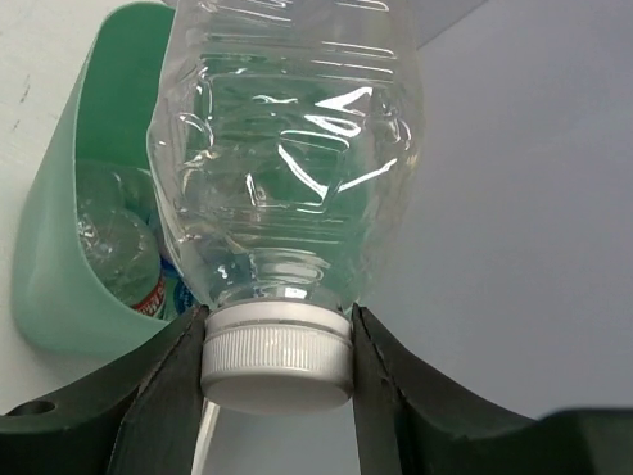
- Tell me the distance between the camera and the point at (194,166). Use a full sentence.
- The point at (194,166) appears at a camera distance of 140 mm.
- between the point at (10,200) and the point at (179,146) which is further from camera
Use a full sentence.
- Of the point at (10,200) and the point at (179,146), the one with the larger depth is the point at (10,200).
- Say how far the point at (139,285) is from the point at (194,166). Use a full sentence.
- The real-world distance between the point at (139,285) and the point at (194,166) is approximately 286 mm.
